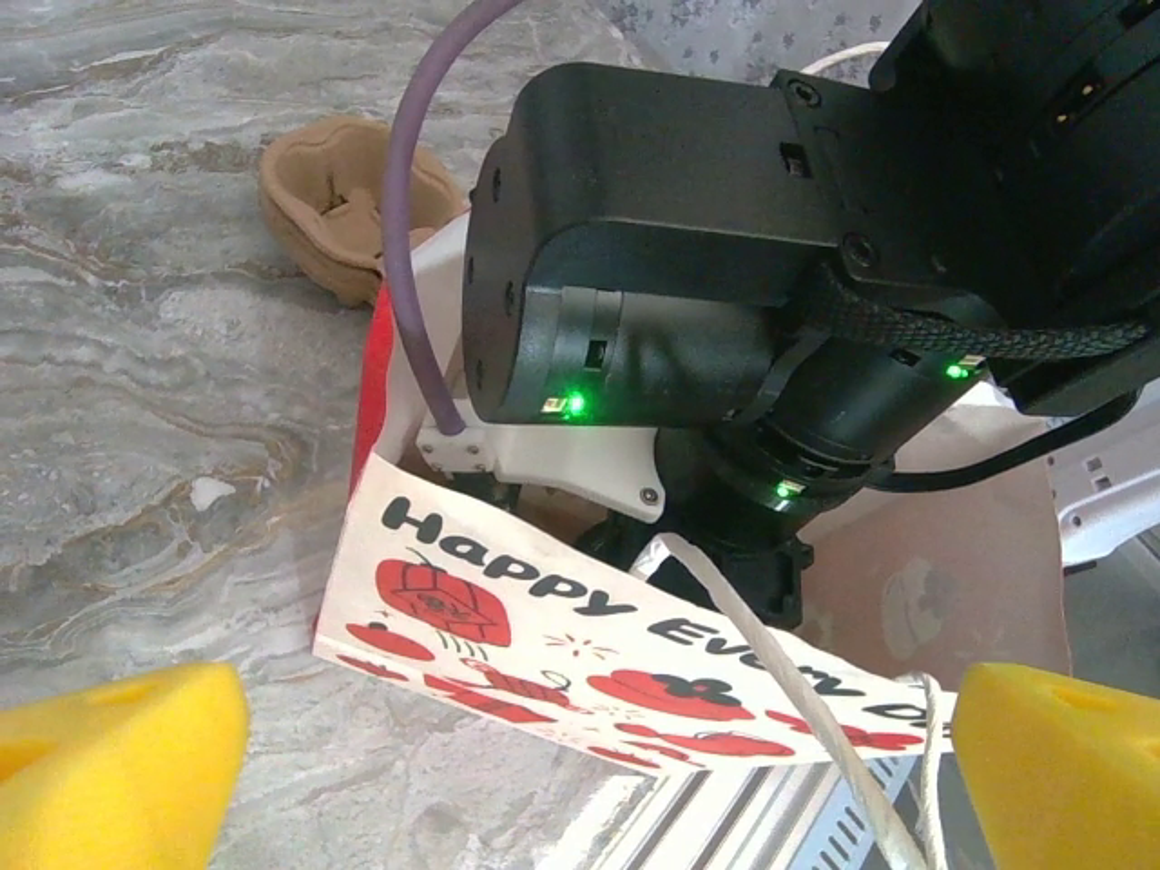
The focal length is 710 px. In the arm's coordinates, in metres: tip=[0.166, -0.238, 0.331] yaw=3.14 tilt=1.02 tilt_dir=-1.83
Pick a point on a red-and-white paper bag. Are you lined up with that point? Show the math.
Red-and-white paper bag: pixel (542, 626)
Spot straight below the gripper: (353, 804)
Offset right in the image ≈ 0.033 m
Offset up in the image ≈ 0.045 m
Image right, in the arm's axes = (cos(yaw), sin(yaw)) = (cos(3.14), sin(3.14)) = (-1.000, 0.002)
Image up, in the arm's axes = (-sin(yaw), cos(yaw)) = (-0.002, -1.000)
Move = offset right * image right + offset up * image up = 0.033 * (-1.000, 0.002) + 0.045 * (-0.002, -1.000) = (-0.033, -0.045) m
Target = tip + move = (0.166, -0.238) + (-0.033, -0.045) = (0.133, -0.283) m
Length of the move = sqrt((-0.033)^2 + (-0.045)^2) = 0.056 m
Lined up (within 0.02 m)? 0.056 >= 0.02, so no
